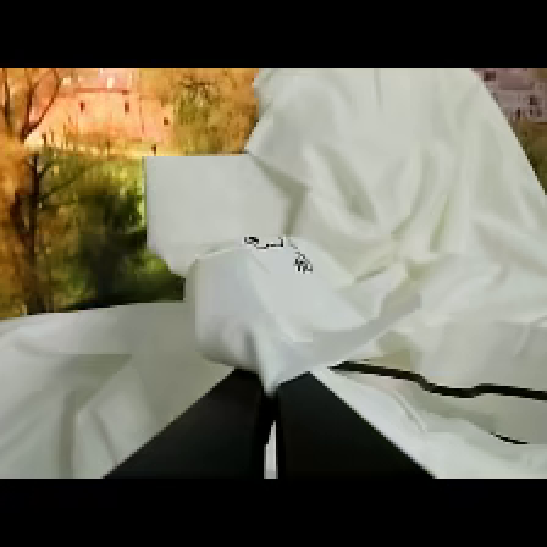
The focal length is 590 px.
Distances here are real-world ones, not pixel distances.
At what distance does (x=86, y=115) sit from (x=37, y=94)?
31mm

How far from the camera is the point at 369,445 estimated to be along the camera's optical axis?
0.112m

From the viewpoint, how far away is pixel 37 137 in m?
0.359

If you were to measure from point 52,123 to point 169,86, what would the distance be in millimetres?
84

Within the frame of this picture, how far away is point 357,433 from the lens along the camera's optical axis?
0.381 feet

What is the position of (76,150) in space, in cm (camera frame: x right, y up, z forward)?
(-11.2, 8.4, 37.0)

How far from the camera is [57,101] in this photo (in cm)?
36.4

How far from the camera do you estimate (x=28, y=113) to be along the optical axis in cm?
35.6

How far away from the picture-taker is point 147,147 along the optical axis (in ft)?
1.285

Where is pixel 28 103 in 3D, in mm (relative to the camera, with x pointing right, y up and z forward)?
(-138, 109, 356)

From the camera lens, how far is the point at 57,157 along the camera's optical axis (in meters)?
0.365

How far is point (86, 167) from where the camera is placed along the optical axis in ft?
1.225

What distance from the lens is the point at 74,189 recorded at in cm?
37.1

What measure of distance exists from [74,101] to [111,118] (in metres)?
0.024

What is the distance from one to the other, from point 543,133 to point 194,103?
0.361 meters

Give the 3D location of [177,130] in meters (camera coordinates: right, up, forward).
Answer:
(-0.053, 0.104, 0.401)
